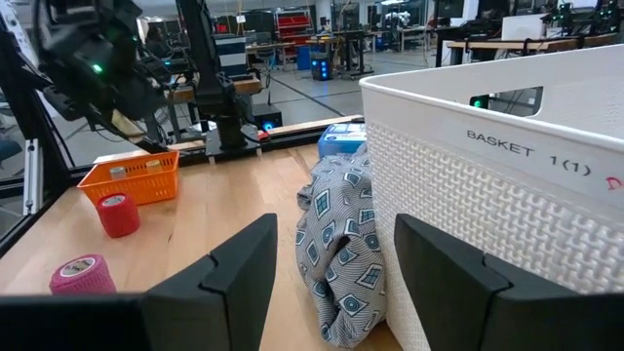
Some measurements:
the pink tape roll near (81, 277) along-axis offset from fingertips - 15.2 centimetres
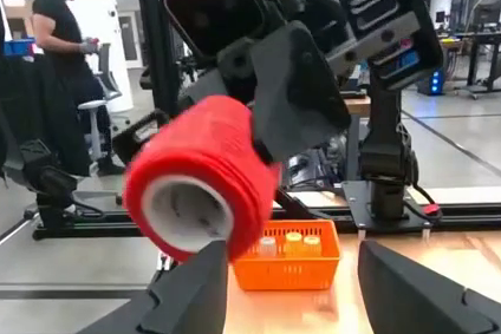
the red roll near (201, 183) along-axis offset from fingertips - 1.6 centimetres
